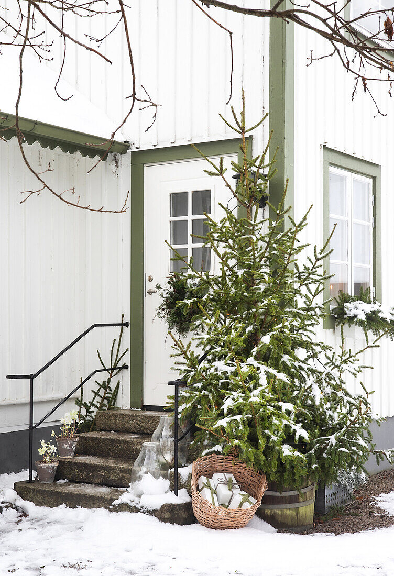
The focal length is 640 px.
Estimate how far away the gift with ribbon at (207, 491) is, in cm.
452.7
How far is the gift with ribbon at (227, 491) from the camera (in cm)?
455.1
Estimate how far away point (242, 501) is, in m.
4.488
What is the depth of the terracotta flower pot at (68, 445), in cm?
569.5
